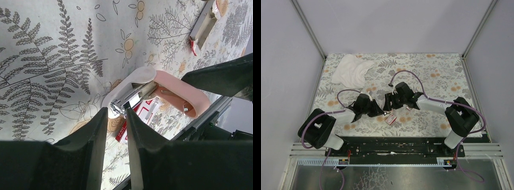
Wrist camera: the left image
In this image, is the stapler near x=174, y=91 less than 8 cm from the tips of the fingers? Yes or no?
Yes

